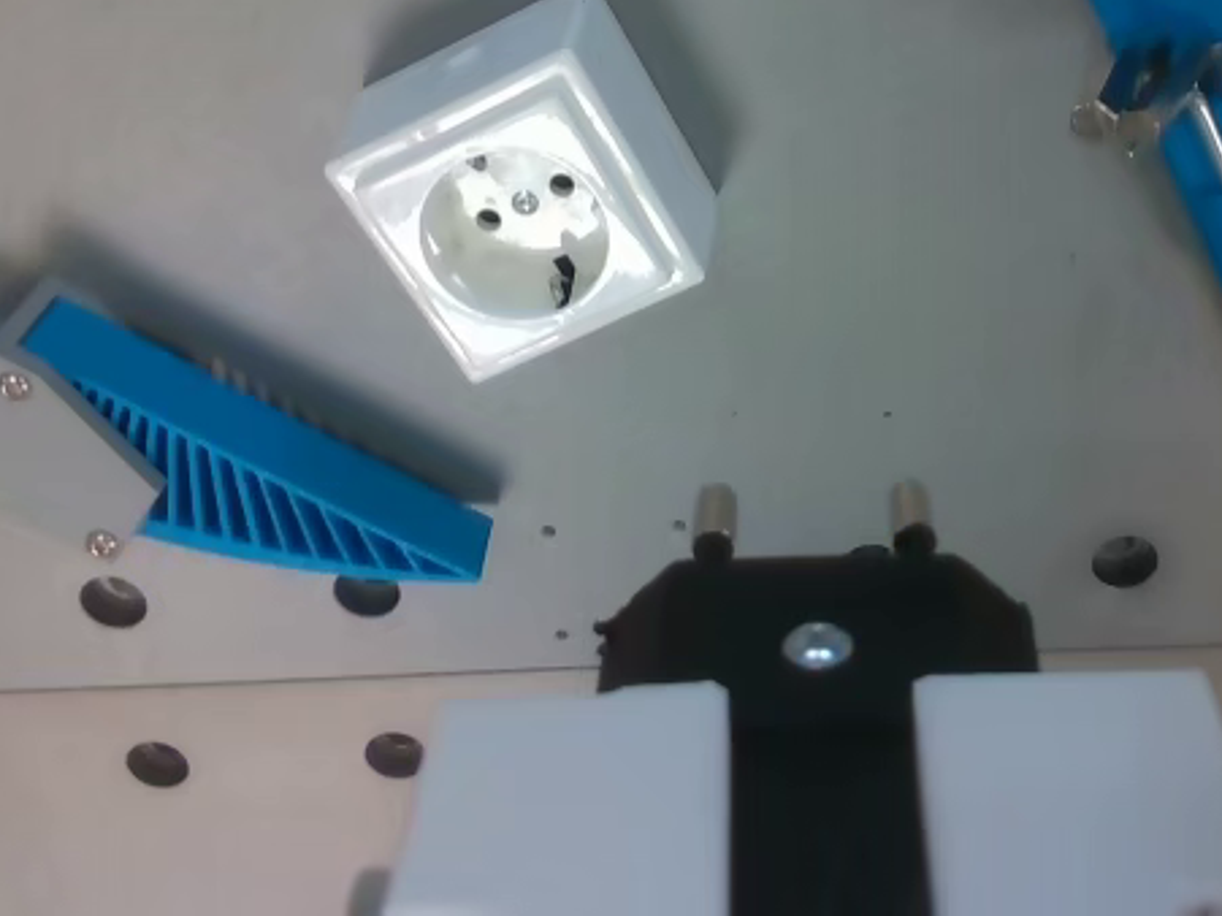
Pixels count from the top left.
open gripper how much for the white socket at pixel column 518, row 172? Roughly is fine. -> 7 cm
